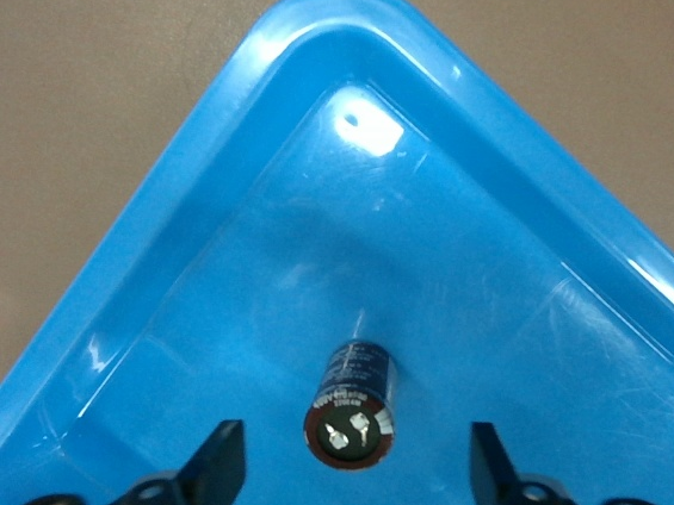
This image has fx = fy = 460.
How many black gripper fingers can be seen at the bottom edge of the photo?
Two black gripper fingers can be seen.
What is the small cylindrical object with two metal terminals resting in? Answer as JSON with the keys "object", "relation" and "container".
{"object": "cylindrical object", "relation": "in", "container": "tray"}
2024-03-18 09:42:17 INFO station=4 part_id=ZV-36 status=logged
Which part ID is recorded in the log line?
The part ID recorded in the log line is ZV-36.
To point directly at the capacitor at (354, 400), which way does the arm need to shift in the wrist camera view, upward or downward?
Up
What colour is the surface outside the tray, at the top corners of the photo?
The surface outside the tray is brown.
